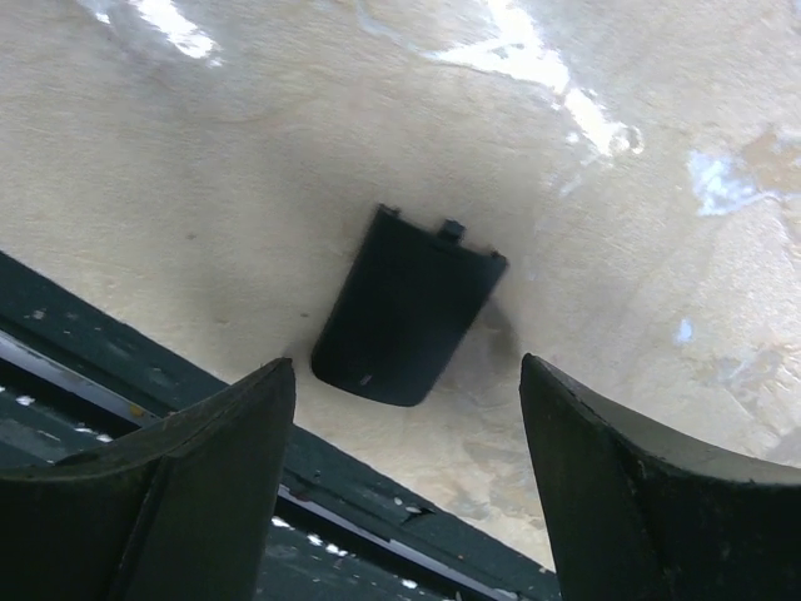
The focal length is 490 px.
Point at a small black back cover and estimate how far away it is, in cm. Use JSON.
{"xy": [416, 291], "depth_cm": 13.5}
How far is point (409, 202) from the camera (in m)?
0.13
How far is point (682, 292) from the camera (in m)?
0.15
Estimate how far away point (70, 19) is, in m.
0.10
